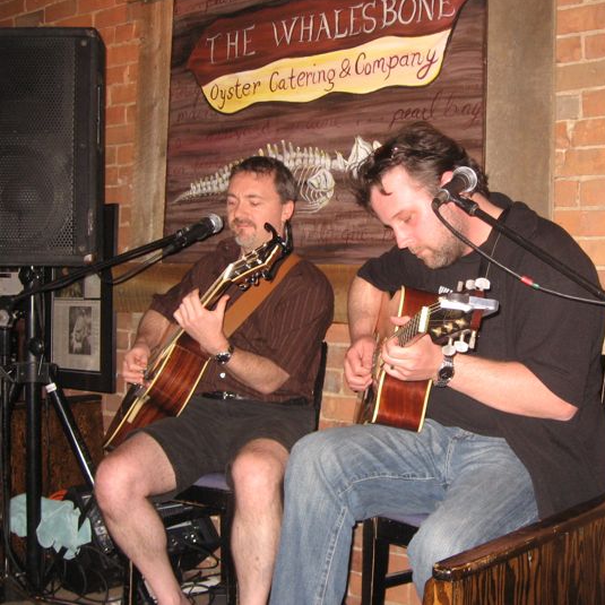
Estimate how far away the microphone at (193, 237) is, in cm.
245.7
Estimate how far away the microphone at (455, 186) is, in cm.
176.0
